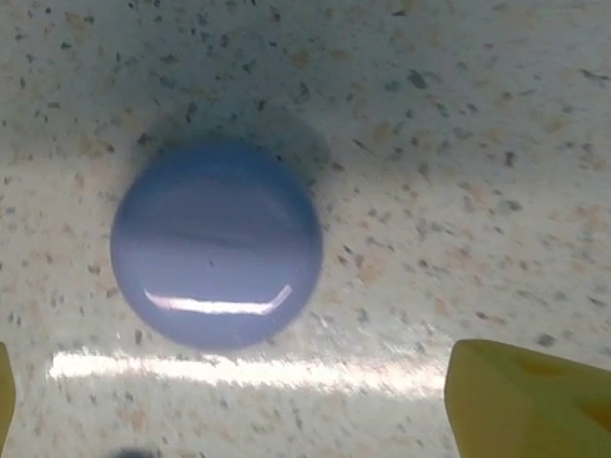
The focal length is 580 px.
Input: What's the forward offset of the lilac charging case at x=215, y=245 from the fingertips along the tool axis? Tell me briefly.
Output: That'd be 3.8 cm.
